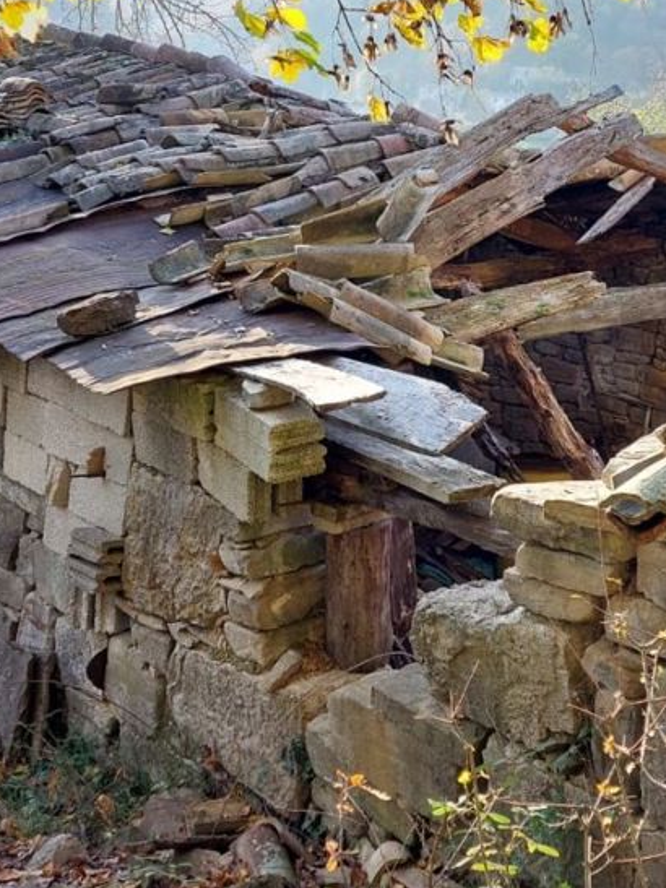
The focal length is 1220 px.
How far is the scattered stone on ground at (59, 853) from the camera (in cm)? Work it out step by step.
Edge pixels: (25, 866), (85, 846)
Physical size ≈ 22.0 cm
Size in pixels = √((85 - 25)² + (866 - 846)²) = 63 px
Depth = focal length · physical size / size in pixels = 1220 · 22.0 / 63 = 426.0 cm
